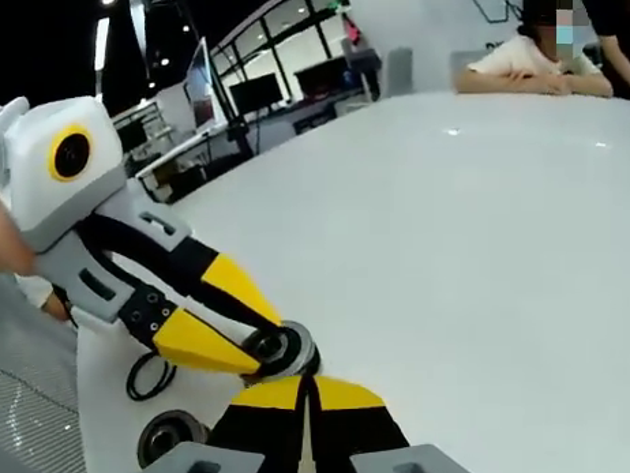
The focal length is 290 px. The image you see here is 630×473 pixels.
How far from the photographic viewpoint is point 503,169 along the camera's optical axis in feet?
0.817

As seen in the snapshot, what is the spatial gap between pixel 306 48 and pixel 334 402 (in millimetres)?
3833

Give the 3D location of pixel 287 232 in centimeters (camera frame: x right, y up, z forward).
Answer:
(-2.7, 0.4, 27.5)

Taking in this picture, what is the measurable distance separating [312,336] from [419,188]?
0.184 metres

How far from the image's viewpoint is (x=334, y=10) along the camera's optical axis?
2502 millimetres

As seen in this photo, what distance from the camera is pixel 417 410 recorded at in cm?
10.2

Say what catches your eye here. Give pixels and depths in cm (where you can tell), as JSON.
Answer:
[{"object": "bare metal wheel", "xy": [172, 438], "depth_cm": 9.6}, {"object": "loose black rubber ring", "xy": [149, 378]}]

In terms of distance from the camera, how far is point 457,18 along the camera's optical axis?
140.2 centimetres

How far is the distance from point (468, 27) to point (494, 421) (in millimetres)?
2254

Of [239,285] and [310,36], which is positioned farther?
[310,36]

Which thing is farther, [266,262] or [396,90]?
[396,90]

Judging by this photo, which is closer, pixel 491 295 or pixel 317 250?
pixel 491 295

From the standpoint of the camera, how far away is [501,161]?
268 millimetres

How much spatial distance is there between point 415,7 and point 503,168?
212.6 centimetres

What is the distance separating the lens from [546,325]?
0.107m

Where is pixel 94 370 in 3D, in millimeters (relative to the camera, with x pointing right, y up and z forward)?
(-187, -115, 173)

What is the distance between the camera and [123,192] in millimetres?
122

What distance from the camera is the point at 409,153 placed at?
0.362 meters
